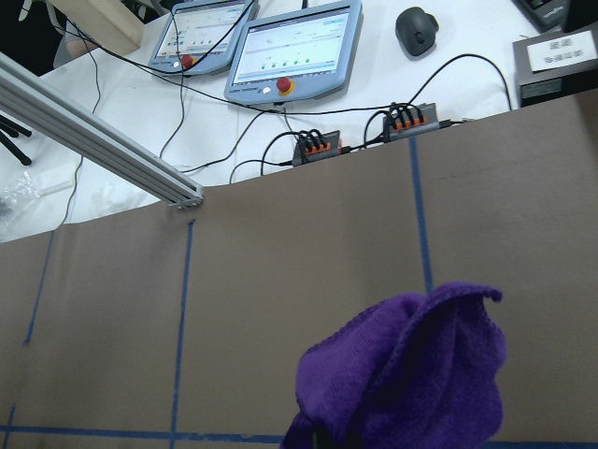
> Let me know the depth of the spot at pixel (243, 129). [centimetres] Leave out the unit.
94.6
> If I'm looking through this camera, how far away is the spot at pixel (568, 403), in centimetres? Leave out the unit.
43.8
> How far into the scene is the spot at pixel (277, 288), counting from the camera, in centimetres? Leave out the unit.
64.4
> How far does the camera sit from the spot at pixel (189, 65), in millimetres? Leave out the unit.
1064
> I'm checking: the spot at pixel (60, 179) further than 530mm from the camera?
Yes.
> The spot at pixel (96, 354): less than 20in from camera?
No.
